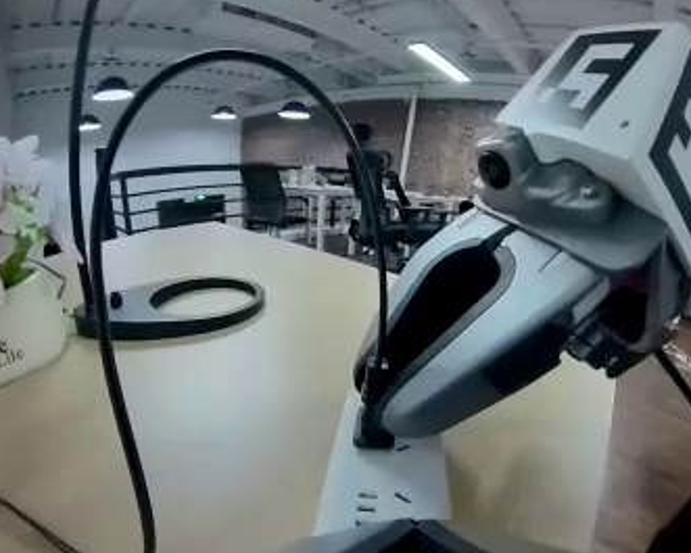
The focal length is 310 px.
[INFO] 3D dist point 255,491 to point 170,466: 57 millimetres
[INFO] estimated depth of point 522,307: 102 millimetres
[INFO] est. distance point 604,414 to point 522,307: 215 millimetres
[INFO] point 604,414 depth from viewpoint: 200 millimetres
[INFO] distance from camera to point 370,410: 132 millimetres
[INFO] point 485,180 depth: 145 millimetres
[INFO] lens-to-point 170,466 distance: 153 millimetres
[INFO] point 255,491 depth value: 141 millimetres
